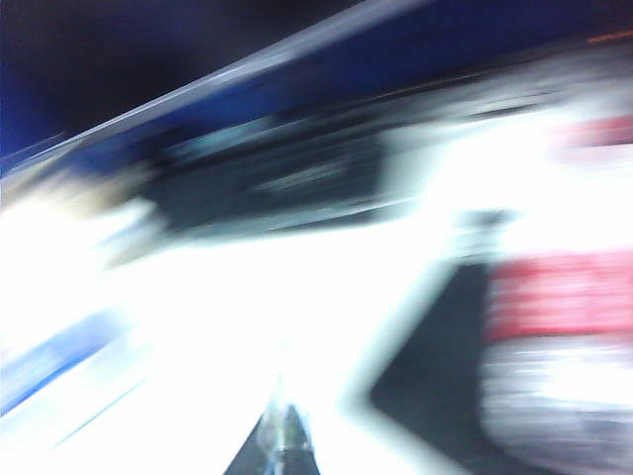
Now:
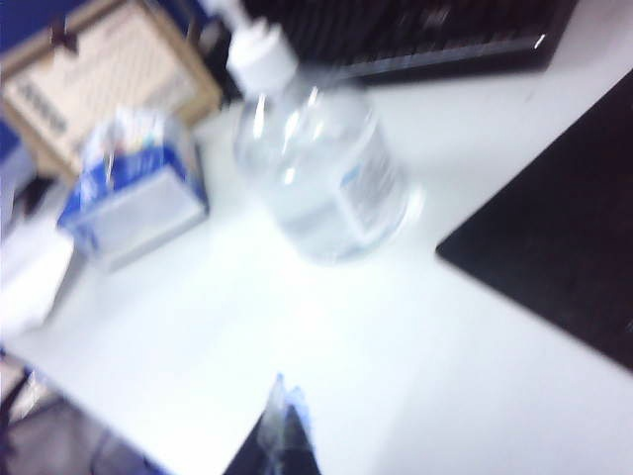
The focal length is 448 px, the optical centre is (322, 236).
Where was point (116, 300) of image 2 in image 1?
out of view
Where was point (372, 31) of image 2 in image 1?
[255, 196]
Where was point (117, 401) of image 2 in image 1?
out of view
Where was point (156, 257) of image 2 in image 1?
[76, 446]
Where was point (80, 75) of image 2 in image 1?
out of view
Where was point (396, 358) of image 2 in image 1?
out of view
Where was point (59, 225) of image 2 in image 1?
out of view
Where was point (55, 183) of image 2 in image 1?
out of view
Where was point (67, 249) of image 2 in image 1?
out of view
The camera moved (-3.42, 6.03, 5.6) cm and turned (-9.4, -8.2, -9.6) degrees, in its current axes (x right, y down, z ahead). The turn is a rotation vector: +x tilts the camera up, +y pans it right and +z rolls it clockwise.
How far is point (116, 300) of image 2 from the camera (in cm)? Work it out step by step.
Match in image 1: out of view, so can't triangulate
Depth by eye ~ 34.4 cm
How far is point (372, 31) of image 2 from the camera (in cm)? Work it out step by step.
Match in image 1: (255, 196)
Lens distortion: small
Corrected for the turn = (255, 196) rotated by (9.4, 8.2, 9.6) degrees = (332, 116)
Disparity in y = 116 - 31 = 85 px
Pixels from centre = 116 - 236 = -120 px
Depth = (focal length * move down - pixels from centre * move ahead) / disparity = (448 * 6.03 - (-120) * 5.6) / 85 = (2701.44 - (-672)) / 85 = 3373.44 / 85 = 39.7 cm
